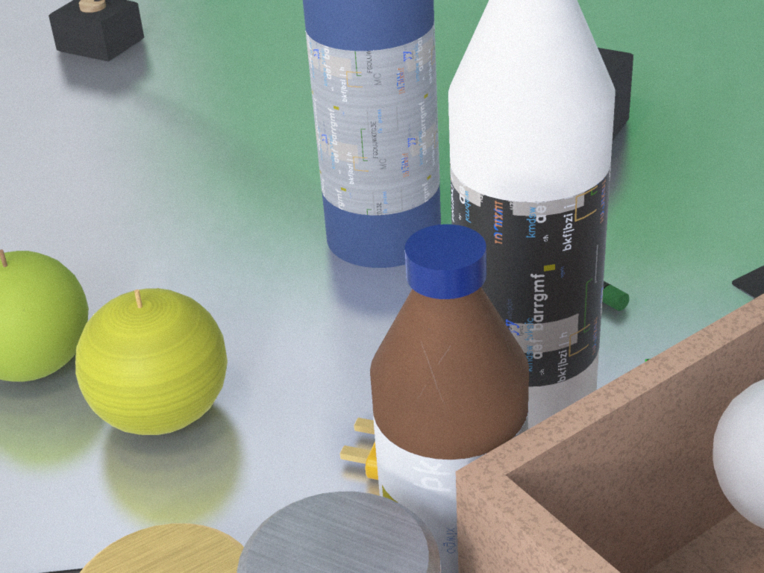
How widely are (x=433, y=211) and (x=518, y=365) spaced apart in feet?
1.025

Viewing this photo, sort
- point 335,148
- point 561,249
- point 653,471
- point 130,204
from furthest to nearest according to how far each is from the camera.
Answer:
point 130,204, point 335,148, point 561,249, point 653,471

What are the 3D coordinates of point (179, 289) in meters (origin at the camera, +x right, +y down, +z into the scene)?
(-0.128, 0.002, 0.769)

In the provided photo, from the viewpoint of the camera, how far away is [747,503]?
1.539 ft

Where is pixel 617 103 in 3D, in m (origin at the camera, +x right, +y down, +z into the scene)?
(0.168, -0.131, 0.871)

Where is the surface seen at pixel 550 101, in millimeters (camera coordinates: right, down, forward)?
(73, -80, 526)

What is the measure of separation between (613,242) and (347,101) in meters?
0.201

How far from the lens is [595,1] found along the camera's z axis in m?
1.089

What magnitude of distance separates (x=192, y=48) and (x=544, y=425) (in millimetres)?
677

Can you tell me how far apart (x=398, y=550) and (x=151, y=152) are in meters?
0.541

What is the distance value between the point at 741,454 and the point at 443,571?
131 millimetres

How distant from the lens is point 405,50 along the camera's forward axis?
27.27 inches

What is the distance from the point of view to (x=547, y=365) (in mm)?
607

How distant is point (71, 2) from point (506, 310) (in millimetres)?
631

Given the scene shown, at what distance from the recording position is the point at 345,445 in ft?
2.076

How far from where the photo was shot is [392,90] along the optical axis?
2.306ft

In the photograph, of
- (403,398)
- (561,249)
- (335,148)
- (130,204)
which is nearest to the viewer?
(403,398)

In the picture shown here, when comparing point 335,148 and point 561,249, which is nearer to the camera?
point 561,249

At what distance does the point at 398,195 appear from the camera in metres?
0.745

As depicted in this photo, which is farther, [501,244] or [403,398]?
[501,244]

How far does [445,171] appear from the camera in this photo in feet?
2.840

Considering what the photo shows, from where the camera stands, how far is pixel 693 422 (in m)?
0.523

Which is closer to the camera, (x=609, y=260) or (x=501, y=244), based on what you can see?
(x=501, y=244)
